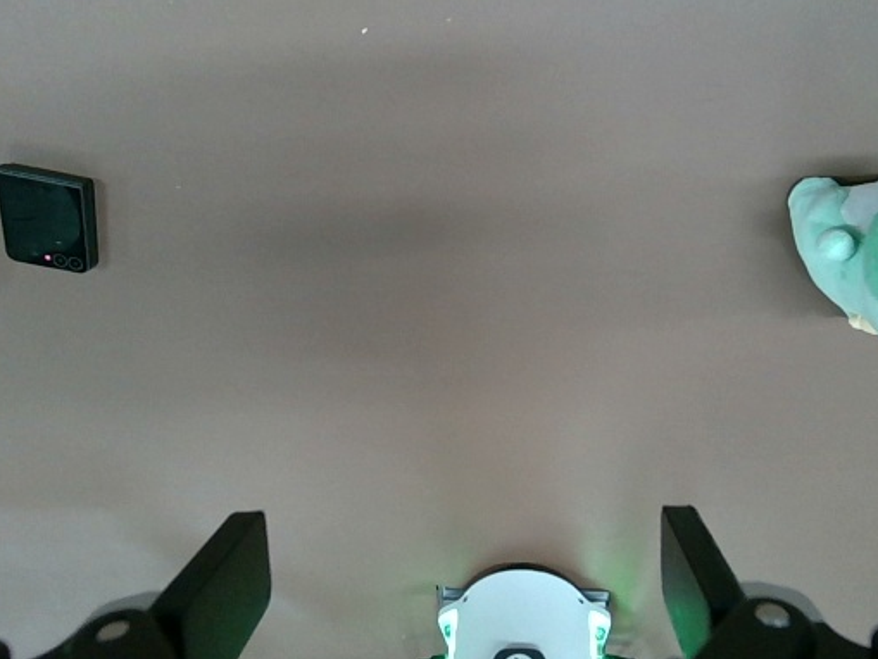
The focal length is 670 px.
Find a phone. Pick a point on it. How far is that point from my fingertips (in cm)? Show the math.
Where the fingertips would meet: at (465, 520), depth: about 16.4 cm
Phone: at (49, 218), depth: about 54.7 cm
Ahead = object depth - fingertip depth = 54.7 - 16.4 = 38.3 cm
Right of the fingertips: about -37.0 cm
Down from the fingertips: about -10.8 cm
Distance = sqrt(ahead^2 + right^2 + down^2) = sqrt(38.3^2 + (-37.0)^2 + (-10.8)^2) = 54.3 cm
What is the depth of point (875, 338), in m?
0.578
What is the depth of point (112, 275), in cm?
58.7
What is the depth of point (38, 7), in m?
0.494
